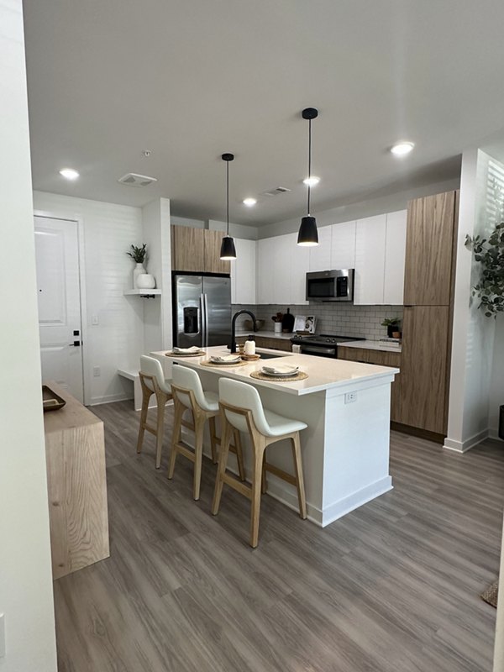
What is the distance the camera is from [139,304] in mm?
5352

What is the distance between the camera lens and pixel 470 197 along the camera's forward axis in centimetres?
325

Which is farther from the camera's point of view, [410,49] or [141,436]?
[141,436]

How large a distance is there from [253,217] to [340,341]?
8.08ft

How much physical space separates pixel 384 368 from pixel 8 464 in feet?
7.66

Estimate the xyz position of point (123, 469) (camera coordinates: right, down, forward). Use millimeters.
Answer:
(-1088, 1131, 3078)

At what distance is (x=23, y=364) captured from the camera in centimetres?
115

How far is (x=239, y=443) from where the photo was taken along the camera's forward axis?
9.22ft

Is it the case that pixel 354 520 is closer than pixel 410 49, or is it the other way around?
pixel 410 49

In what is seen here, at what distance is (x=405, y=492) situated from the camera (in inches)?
106

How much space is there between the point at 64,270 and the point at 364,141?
3.82m

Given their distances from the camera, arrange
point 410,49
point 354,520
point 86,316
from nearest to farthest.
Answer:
point 410,49 < point 354,520 < point 86,316

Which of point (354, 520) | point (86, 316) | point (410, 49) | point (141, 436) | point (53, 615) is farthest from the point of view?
point (86, 316)

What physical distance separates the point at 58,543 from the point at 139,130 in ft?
9.32

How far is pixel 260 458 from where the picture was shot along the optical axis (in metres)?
2.12

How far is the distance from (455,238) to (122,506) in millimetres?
3651

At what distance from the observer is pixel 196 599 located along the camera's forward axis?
1.72 m

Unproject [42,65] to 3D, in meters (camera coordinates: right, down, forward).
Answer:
(-1.20, -1.54, 2.07)

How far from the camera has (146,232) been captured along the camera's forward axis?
5.09 metres

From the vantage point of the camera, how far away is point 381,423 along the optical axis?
2.64 m

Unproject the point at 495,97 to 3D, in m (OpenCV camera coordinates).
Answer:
(1.58, -1.56, 2.36)

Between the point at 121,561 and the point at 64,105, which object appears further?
the point at 64,105

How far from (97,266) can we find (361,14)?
13.7 feet
